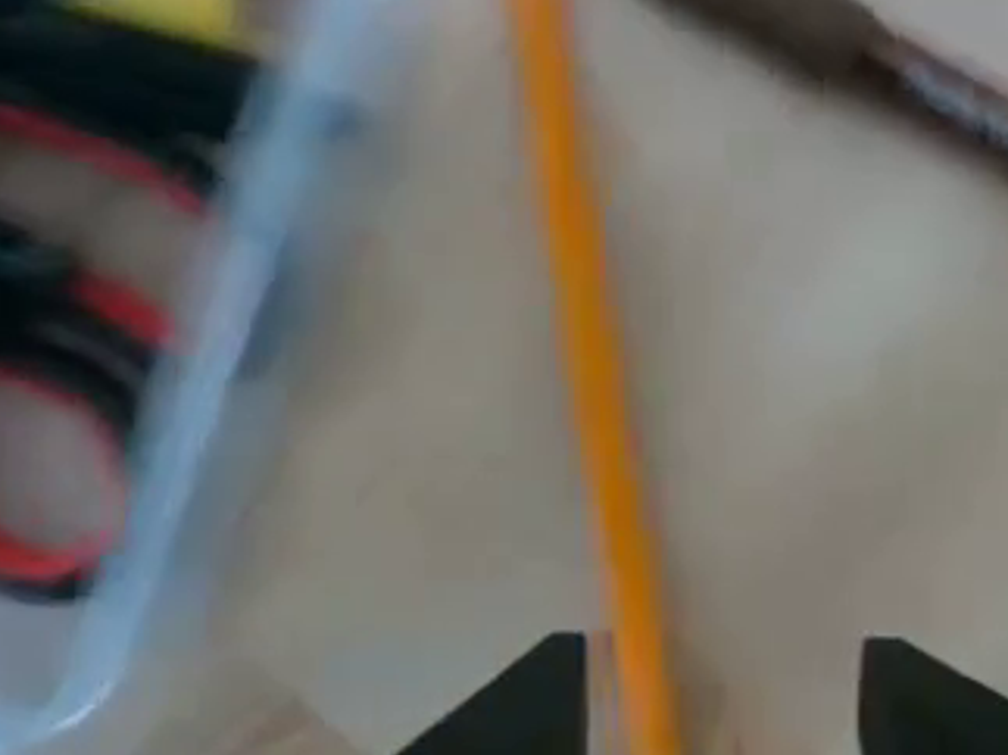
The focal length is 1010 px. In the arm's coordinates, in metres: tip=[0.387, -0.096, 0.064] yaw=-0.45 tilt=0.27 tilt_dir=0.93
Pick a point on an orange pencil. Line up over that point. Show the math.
Orange pencil: at (585, 372)
Where the gripper would land: (678, 590)
Error right in the picture ≈ -0.016 m
Error up in the picture ≈ 0.035 m
Picture right, in the arm's axes = (cos(yaw), sin(yaw)) = (cos(-0.45), sin(-0.45)) = (0.900, -0.435)
Picture up, in the arm's axes = (-sin(yaw), cos(yaw)) = (0.435, 0.900)
Move = error right * picture right + error up * picture up = -0.016 * (0.900, -0.435) + 0.035 * (0.435, 0.900) = (0.001, 0.038) m
New position = tip + move = (0.387, -0.096) + (0.001, 0.038) = (0.388, -0.058) m
Length of the move = sqrt(0.001^2 + 0.038^2) = 0.038 m
Already lined up (within 0.02 m)? 0.038 >= 0.02, so no
